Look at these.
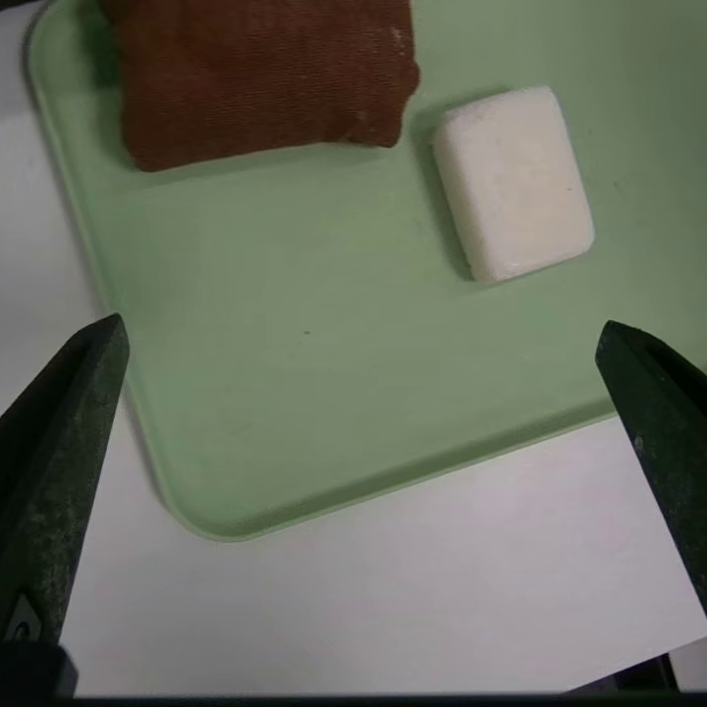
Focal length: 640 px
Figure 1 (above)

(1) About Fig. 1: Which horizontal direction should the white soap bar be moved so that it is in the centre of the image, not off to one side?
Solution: left
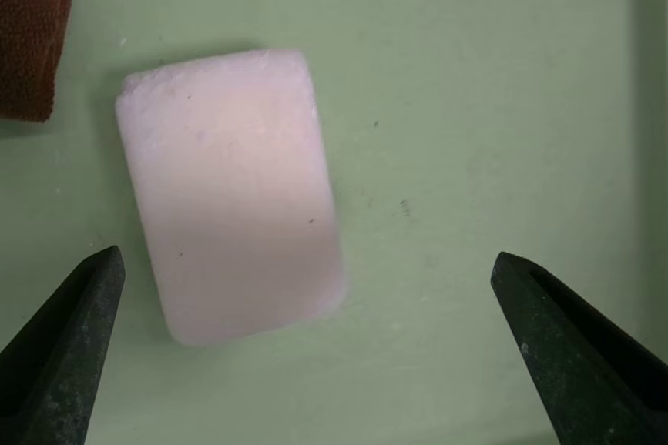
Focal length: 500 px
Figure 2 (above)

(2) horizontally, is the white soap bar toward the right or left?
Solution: left
